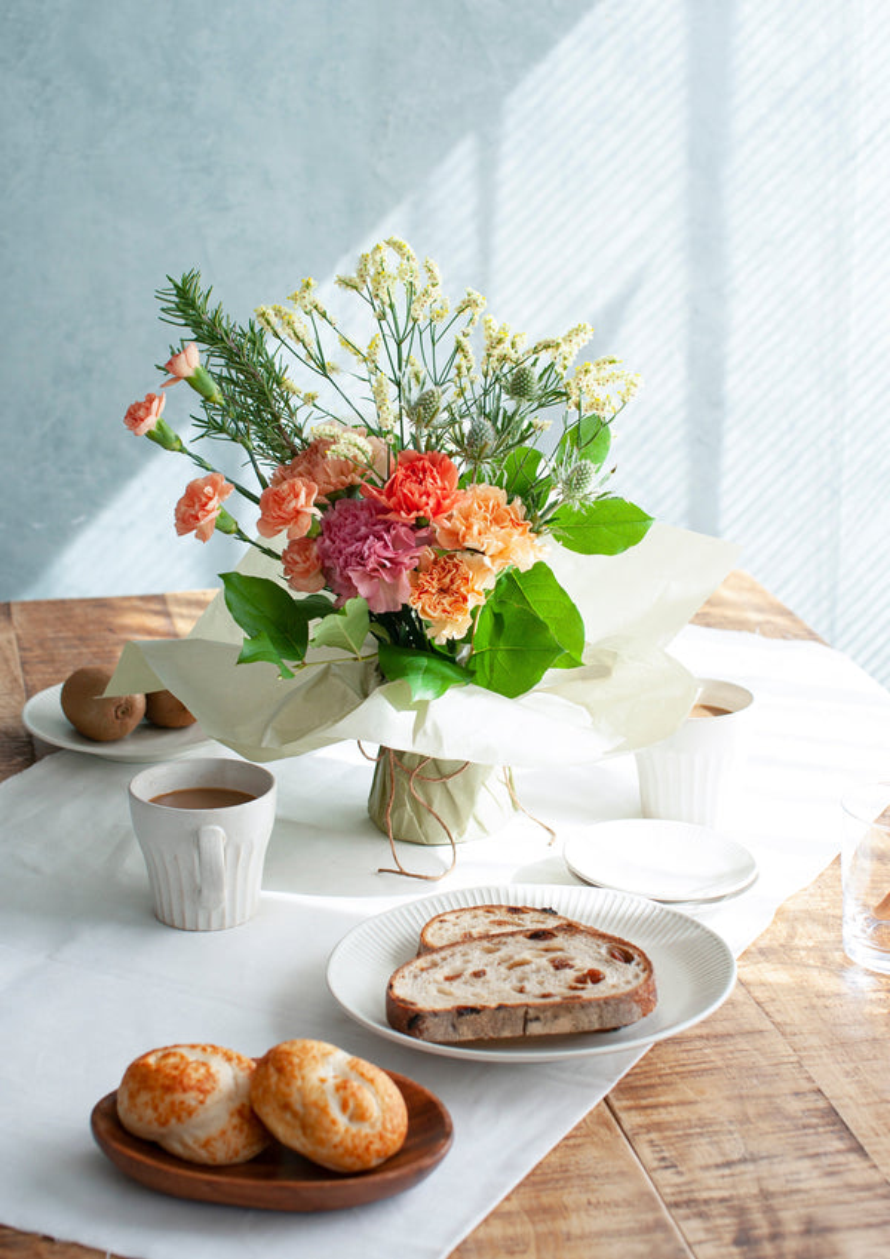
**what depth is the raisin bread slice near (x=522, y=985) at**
Around 103.3 cm.

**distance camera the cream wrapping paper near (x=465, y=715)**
Around 120.1 cm.

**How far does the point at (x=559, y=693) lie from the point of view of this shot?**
Around 129.1 cm.

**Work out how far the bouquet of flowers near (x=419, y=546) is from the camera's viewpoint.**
Around 118.2 cm.

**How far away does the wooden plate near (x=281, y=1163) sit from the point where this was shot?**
Around 91.7 cm.

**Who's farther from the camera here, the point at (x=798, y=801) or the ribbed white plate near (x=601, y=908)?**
The point at (x=798, y=801).

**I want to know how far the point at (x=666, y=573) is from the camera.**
Around 137.8 cm.

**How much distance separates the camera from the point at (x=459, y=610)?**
Around 115.9 cm.

